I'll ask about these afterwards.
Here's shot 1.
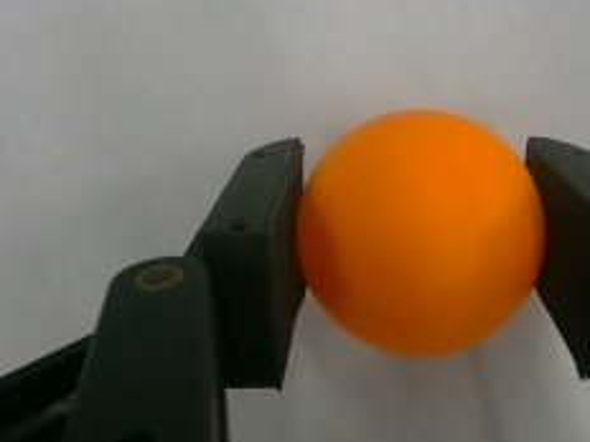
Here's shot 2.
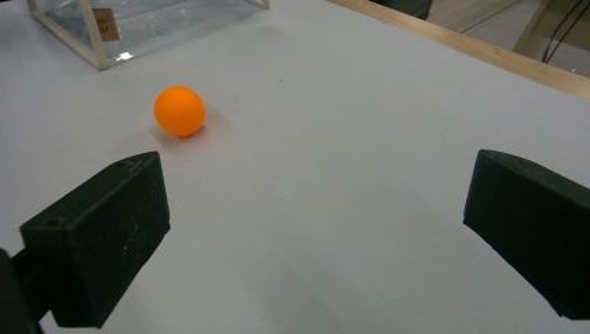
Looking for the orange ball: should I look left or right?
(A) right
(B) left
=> (B) left
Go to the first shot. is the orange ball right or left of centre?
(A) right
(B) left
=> (A) right
